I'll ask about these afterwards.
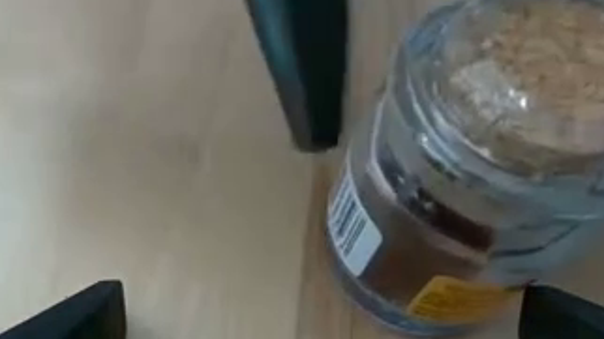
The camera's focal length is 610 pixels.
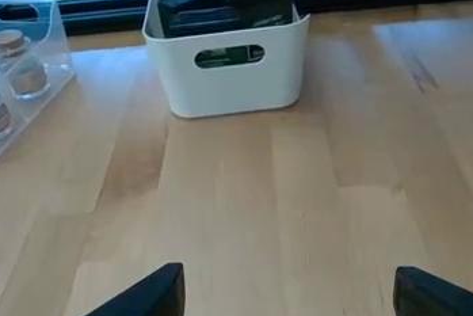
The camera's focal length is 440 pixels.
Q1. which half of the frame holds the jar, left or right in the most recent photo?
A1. left

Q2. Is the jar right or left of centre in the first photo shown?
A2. right

